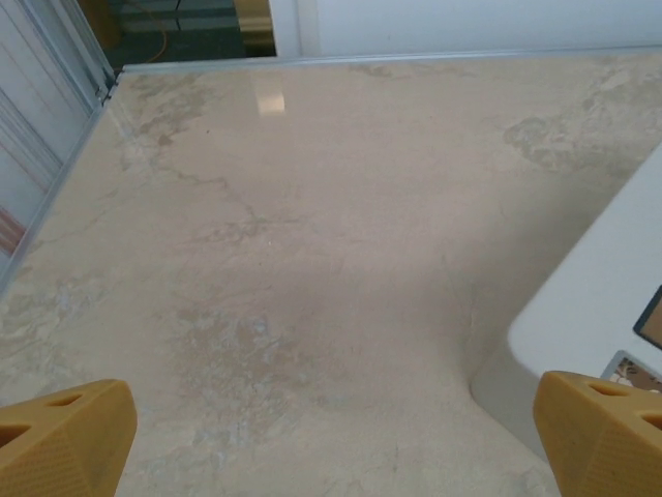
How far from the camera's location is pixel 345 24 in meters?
0.56

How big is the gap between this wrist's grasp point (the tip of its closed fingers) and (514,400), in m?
0.17

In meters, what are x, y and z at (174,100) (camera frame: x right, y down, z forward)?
(-0.183, -0.174, 0.481)

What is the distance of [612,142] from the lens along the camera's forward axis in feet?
1.30

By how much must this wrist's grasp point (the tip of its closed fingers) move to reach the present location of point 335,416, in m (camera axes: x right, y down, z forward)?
(0.005, 0.078, 0.171)

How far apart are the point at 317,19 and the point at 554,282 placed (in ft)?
1.63

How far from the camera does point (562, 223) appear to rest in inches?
13.50

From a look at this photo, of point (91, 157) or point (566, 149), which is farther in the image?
point (91, 157)

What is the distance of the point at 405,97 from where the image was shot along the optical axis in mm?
456

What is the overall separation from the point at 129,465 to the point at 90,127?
382 millimetres

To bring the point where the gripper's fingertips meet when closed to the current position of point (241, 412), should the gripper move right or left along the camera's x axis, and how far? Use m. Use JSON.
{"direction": "left", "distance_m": 0.058}

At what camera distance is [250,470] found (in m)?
0.25

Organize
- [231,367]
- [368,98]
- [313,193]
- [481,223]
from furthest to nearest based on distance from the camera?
[368,98], [313,193], [481,223], [231,367]

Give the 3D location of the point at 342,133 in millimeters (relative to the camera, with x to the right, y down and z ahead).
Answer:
(17, -120, 428)

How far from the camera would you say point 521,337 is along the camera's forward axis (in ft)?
0.66

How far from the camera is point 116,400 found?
88 millimetres

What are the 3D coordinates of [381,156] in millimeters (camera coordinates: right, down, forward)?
(54, -89, 403)

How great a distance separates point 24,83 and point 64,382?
332 mm

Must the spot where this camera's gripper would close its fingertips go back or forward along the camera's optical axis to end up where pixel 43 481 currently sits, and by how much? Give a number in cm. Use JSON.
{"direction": "back", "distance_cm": 2.6}

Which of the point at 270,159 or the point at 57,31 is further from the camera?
the point at 57,31

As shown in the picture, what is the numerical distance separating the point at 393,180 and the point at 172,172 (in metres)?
0.22

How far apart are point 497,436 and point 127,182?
389mm

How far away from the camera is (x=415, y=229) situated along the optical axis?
1.144 ft

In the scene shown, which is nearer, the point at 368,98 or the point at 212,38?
the point at 368,98

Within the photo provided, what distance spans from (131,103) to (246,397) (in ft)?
1.28

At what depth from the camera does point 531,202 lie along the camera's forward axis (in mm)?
359

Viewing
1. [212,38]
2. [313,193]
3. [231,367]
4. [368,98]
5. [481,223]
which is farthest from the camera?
[212,38]
